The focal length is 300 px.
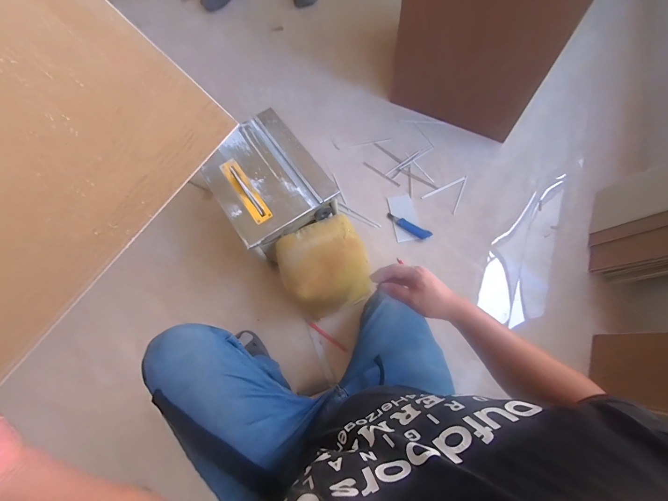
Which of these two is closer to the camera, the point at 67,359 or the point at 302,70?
the point at 67,359

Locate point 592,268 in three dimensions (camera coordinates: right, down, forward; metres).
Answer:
(0.877, 0.059, 1.010)

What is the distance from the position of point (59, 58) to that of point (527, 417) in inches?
17.72

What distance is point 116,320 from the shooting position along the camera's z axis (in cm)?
104.6

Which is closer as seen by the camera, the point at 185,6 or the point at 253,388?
the point at 253,388

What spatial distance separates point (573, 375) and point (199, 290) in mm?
1086

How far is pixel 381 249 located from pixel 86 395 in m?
1.075

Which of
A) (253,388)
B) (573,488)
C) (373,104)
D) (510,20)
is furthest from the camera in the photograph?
(373,104)

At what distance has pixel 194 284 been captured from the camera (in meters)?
1.117

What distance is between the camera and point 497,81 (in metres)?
1.003

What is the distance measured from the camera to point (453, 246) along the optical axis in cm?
106.8

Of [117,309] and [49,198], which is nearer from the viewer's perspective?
[49,198]

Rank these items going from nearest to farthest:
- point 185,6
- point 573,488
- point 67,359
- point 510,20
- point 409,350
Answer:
point 573,488 < point 409,350 < point 510,20 < point 67,359 < point 185,6

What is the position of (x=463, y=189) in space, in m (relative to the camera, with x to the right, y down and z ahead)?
(0.499, -0.236, 1.143)

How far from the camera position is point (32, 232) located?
0.236 metres

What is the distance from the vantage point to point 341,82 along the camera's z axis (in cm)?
138.9

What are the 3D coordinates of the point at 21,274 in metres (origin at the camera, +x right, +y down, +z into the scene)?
(-0.266, 0.020, 0.253)

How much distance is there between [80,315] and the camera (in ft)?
3.368

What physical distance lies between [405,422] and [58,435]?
1065 mm

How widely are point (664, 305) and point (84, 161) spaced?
4.398 ft

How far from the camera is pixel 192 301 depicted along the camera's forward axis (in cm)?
109.6

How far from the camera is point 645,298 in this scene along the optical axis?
35.53 inches

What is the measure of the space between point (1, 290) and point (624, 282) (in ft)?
4.536
